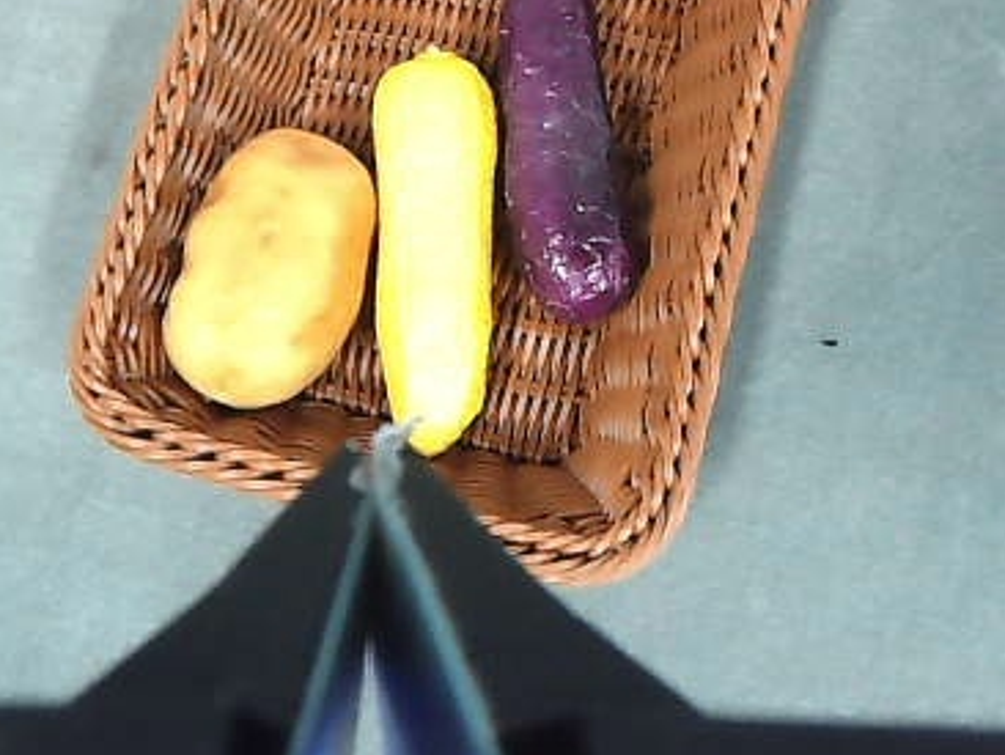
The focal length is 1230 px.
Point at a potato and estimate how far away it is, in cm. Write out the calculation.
Location: (267, 292)
Opposite edges: (235, 404), (309, 134)
Size in pixels = √((309 - 235)² + (404 - 134)²) = 280 px
True size ≈ 9.1 cm
Distance = focal length · true size / size in pixels = 1230 · 9.1 / 280 = 40.0 cm
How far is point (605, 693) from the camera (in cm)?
8.1
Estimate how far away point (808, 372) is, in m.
0.434
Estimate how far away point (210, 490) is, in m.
0.435
